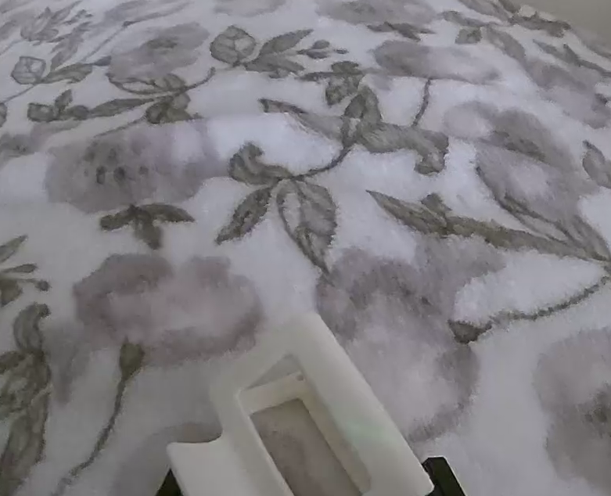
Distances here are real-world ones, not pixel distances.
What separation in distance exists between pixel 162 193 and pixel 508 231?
0.129 metres

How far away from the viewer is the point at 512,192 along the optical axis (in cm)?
17.4

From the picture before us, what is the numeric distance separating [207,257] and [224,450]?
7.6cm

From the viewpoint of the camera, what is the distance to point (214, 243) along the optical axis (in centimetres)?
16.5

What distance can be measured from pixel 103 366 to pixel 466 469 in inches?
4.39

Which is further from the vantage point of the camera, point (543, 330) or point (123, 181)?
point (123, 181)

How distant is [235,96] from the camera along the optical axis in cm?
22.1

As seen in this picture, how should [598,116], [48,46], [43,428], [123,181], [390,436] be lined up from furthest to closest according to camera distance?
[48,46] > [598,116] > [123,181] > [43,428] > [390,436]

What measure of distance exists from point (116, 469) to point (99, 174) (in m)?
0.120

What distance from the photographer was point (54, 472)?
116 millimetres

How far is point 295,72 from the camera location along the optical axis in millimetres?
233

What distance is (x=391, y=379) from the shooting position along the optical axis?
131 millimetres

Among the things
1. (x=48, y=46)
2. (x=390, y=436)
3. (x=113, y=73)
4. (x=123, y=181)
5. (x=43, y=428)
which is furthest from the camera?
(x=48, y=46)

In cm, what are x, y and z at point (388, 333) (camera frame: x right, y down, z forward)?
(2.5, 2.5, 14.0)

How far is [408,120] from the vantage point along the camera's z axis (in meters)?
0.203

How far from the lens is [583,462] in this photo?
112mm

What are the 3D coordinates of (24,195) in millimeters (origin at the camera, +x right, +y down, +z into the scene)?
(-120, -28, 183)

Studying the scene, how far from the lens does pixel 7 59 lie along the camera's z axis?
29.3 centimetres

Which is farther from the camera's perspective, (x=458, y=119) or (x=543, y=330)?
(x=458, y=119)

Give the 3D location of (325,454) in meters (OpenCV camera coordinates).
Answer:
(0.005, 0.049, 0.109)

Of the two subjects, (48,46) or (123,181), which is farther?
(48,46)

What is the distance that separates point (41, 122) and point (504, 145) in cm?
22.8

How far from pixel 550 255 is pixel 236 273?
10.7 cm
